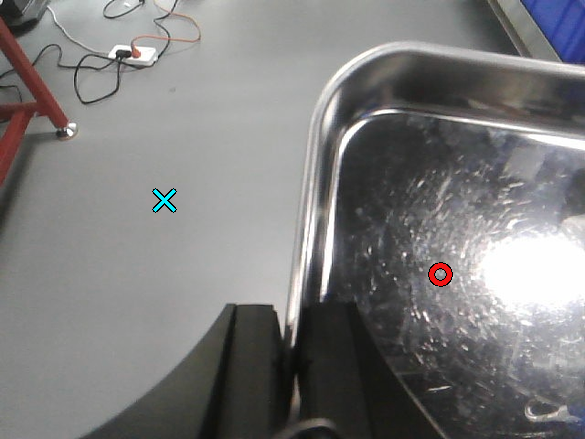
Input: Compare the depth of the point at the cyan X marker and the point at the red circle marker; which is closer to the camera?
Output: The point at the red circle marker.
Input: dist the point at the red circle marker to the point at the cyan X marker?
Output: 1.29 meters.
